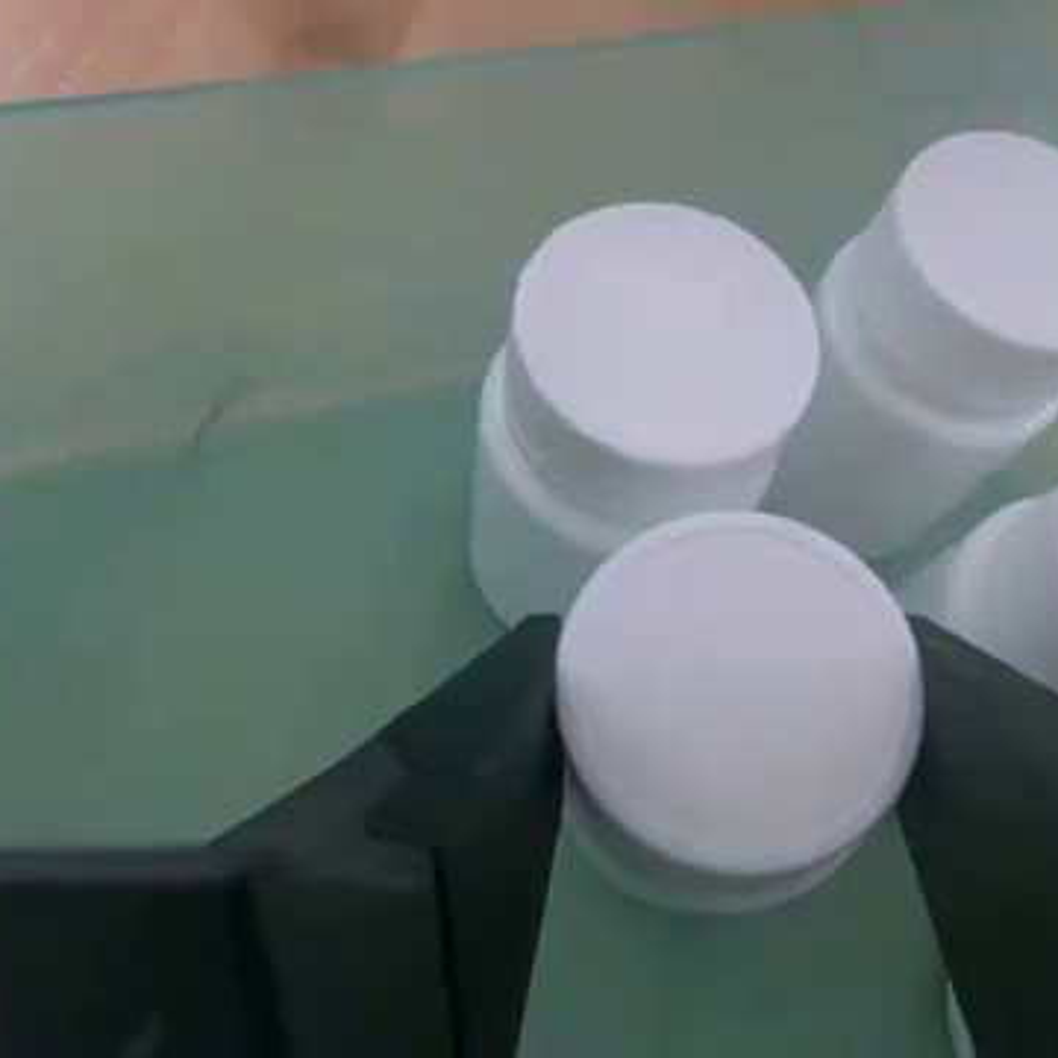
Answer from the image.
Measured in 3D, the distance from the bottle seen at column 985, row 292 to the round white cap seen at column 736, row 650 is 0.06 m.
Comparing how far the round white cap seen at column 736, row 650 and the bottle seen at column 985, row 292 are from the camera, the nearer is the round white cap.
The physical width of the round white cap seen at column 736, row 650 comes out to 0.03 m.
